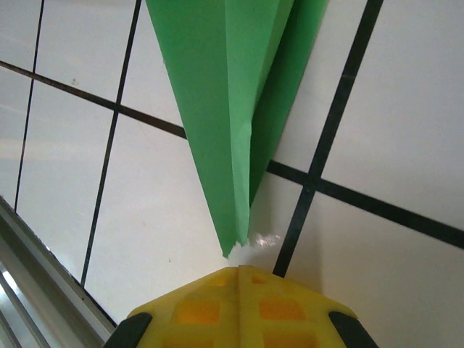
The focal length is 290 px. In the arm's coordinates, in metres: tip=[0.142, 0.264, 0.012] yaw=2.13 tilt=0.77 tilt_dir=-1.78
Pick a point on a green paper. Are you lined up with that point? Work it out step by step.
Green paper: pixel (228, 56)
Spot straight below the gripper: (243, 280)
Offset right in the picture ≈ 0.003 m
Offset up in the picture ≈ 0.073 m
Picture right, in the arm's axes = (cos(yaw), sin(yaw)) = (cos(2.13), sin(2.13)) = (-0.531, 0.848)
Picture up, in the arm's axes = (-sin(yaw), cos(yaw)) = (-0.848, -0.531)
Move = offset right * picture right + offset up * picture up = 0.003 * (-0.531, 0.848) + 0.073 * (-0.848, -0.531) = (-0.063, -0.036) m
New position = tip + move = (0.142, 0.264) + (-0.063, -0.036) = (0.079, 0.228) m
Length of the move = sqrt((-0.063)^2 + (-0.036)^2) = 0.073 m
Lined up (within 0.02 m)? 0.073 >= 0.02, so no
